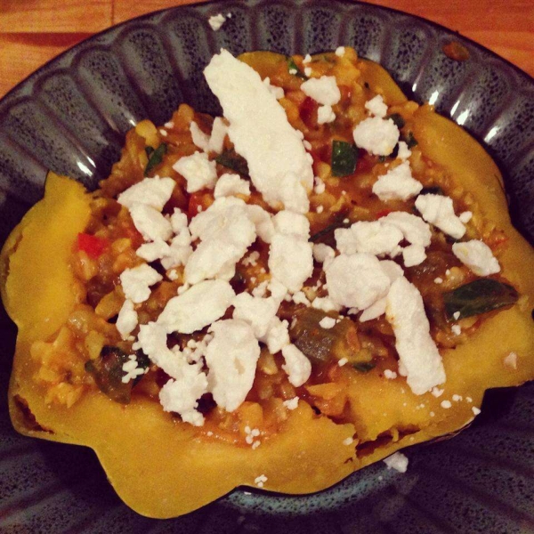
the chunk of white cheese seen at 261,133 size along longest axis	49 mm.
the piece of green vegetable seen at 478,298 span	18 mm.
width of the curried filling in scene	120 mm.
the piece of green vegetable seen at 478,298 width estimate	8 mm.
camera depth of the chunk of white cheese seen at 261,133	229 mm.
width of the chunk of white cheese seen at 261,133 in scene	16 mm.
